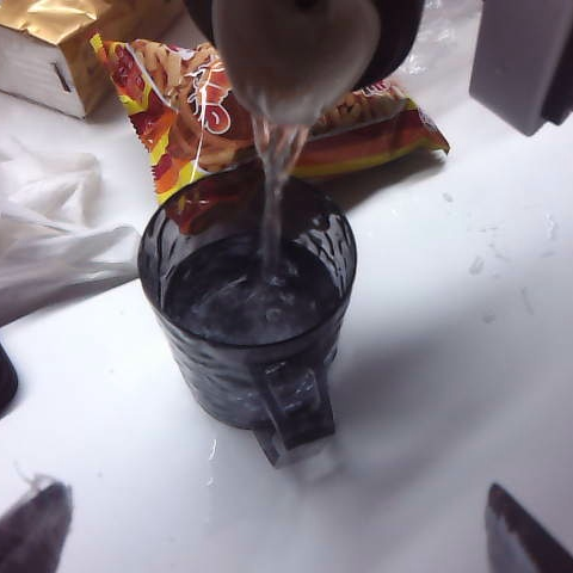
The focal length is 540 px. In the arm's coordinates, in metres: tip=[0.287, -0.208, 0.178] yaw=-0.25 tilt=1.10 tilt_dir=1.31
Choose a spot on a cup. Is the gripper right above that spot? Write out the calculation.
Cup: pixel (264, 387)
Where the gripper would land: below the picture
Offset right in the picture ≈ -0.011 m
Offset up in the picture ≈ 0.060 m
Picture right, in the arm's axes = (cos(yaw), sin(yaw)) = (cos(-0.25), sin(-0.25)) = (0.969, -0.247)
Picture up, in the arm's axes = (-sin(yaw), cos(yaw)) = (0.247, 0.969)
Move = offset right · picture right + offset up · picture up = -0.011 · (0.969, -0.247) + 0.060 · (0.247, 0.969) = (0.004, 0.061) m
Target = tip + move = (0.287, -0.208) + (0.004, 0.061) = (0.291, -0.147) m
Length of the move = √(0.004² + 0.061²) = 0.061 m
Lined up (within 0.02 m)? 0.061 ≥ 0.02, so no
